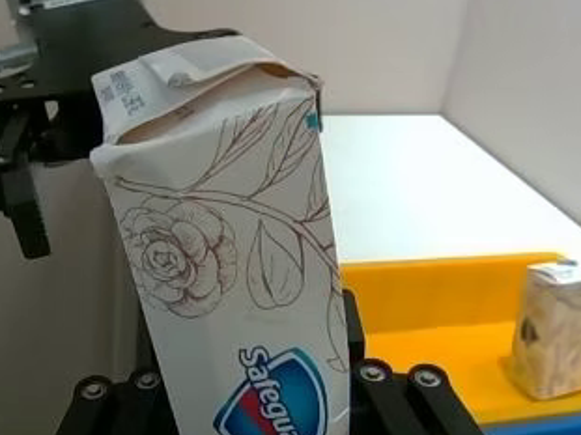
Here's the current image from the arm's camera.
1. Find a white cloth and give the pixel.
White cloth not found.
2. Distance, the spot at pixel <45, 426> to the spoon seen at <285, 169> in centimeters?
Spoon not found.
3. Do you have the dark logo in sight?
Yes.
